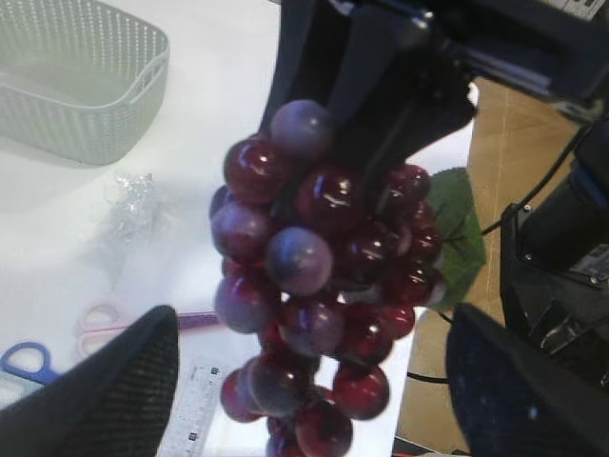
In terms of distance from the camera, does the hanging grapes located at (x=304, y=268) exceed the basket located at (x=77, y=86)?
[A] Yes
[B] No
[B] No
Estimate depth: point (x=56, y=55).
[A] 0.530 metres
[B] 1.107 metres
[A] 0.530 metres
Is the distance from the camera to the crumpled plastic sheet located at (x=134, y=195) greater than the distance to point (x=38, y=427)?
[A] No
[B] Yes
[B] Yes
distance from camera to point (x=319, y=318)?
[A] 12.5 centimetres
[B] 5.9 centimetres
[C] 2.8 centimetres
[A] 12.5 centimetres
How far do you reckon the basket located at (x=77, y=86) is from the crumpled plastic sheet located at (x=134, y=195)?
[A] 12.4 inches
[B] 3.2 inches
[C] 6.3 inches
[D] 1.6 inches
[C] 6.3 inches
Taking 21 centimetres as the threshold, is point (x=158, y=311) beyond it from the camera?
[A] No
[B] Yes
[A] No
